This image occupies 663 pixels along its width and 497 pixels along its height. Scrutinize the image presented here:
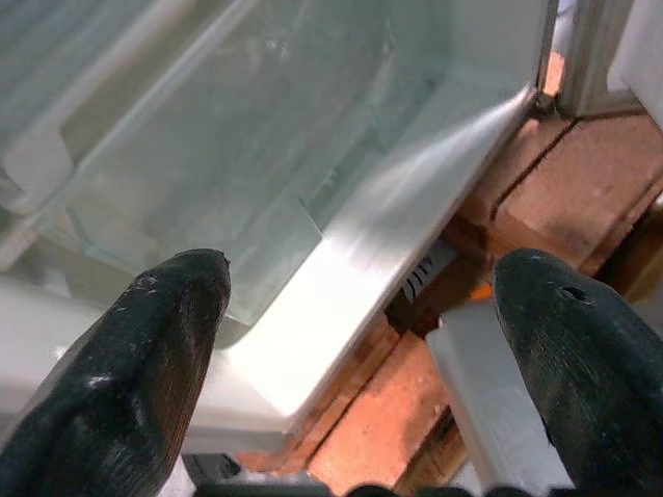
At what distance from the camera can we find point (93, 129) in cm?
20.5

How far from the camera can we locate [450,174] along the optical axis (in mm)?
391

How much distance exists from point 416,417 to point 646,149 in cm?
35.6

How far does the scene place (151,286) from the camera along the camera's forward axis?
0.245ft

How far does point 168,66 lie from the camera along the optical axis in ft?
0.702

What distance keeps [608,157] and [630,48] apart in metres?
0.103

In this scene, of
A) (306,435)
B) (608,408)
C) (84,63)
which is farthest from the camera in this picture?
(306,435)

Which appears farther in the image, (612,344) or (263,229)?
(263,229)

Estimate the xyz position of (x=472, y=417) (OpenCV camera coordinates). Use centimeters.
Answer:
(8.2, 9.8, 24.4)

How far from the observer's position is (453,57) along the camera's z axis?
0.421m

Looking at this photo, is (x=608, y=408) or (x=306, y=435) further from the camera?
(x=306, y=435)

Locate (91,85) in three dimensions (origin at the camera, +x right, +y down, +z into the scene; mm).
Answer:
(-110, -75, 195)

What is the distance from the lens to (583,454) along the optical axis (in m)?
0.071

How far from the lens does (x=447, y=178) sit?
1.279 ft

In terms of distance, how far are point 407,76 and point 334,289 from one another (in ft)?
0.688

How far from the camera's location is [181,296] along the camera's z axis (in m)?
0.074

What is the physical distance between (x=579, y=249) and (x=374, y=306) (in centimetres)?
20.2

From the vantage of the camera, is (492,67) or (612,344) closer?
(612,344)

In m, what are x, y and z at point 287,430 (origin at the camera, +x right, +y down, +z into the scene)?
(-0.036, 0.148, 0.343)

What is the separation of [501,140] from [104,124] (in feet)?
1.106

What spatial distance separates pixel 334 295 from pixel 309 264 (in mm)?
40

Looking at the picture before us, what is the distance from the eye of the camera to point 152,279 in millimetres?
77

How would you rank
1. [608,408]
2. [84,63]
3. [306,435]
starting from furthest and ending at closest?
[306,435] → [84,63] → [608,408]
